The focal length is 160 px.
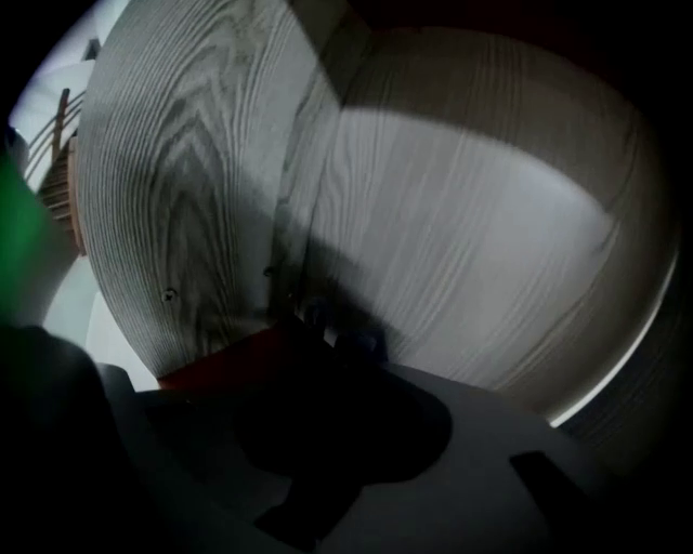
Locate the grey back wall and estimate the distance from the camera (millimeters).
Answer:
(455, 250), 77 millimeters

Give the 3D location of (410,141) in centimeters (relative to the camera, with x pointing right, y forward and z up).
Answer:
(3.5, 7.2, 7.5)

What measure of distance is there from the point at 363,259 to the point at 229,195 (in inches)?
3.50

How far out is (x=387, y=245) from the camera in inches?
3.90

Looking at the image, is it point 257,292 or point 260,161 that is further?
point 257,292

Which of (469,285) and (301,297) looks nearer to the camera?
(469,285)

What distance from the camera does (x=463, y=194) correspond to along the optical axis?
67mm

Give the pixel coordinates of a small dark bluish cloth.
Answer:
[363,341]

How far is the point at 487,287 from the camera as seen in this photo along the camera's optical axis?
71 millimetres

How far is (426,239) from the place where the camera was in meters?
0.085

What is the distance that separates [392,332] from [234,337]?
12.3 centimetres

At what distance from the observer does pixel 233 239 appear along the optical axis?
0.269 ft

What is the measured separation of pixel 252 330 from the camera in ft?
0.410

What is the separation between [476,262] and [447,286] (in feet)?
0.068

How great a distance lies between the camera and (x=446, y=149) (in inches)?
2.51

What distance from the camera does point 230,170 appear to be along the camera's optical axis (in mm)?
62

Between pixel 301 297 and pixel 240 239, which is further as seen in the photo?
pixel 301 297

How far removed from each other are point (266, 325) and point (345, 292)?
82 mm

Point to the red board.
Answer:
(233, 363)

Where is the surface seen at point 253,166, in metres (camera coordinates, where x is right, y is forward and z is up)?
(-0.050, 0.071, 0.059)
